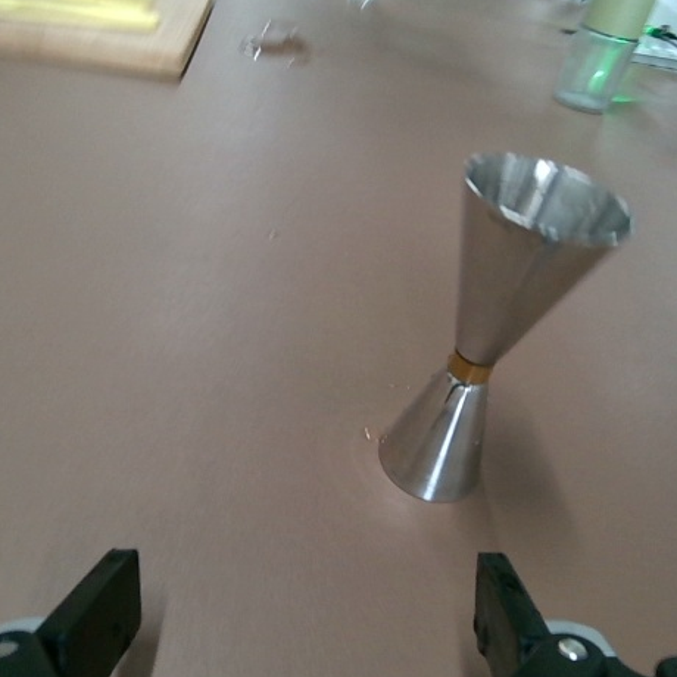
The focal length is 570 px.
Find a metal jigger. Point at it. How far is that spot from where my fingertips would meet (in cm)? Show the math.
Where the fingertips would meet: at (310, 561), depth ≈ 16.4 cm
Metal jigger: at (515, 262), depth ≈ 16.1 cm
Forward = object depth − fingertip depth = 16.1 − 16.4 = -0.3 cm
Right of the fingertips ≈ 5.8 cm
Down from the fingertips ≈ -8.6 cm
Straight-line distance = √(forward² + right² + down²) = √((-0.3)² + 5.8² + (-8.6)²) = 10.4 cm
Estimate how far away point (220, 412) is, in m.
0.224
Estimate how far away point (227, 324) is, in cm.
26.5
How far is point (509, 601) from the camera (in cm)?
12.2
